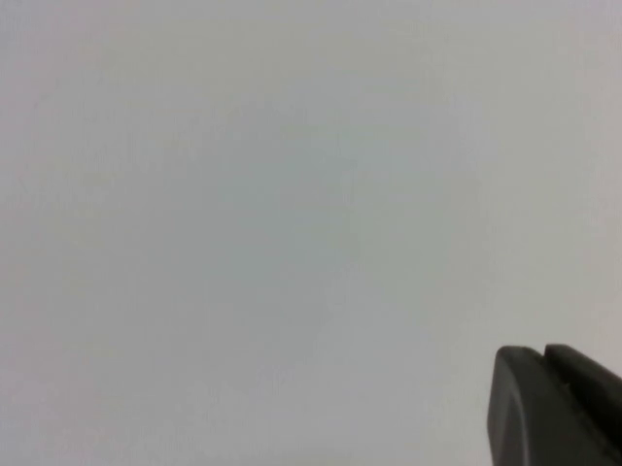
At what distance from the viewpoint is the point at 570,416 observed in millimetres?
83

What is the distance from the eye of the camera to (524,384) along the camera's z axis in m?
0.093

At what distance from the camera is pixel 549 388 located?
0.299 feet

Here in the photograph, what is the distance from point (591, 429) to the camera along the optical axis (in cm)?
8.1

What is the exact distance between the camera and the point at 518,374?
0.320 feet
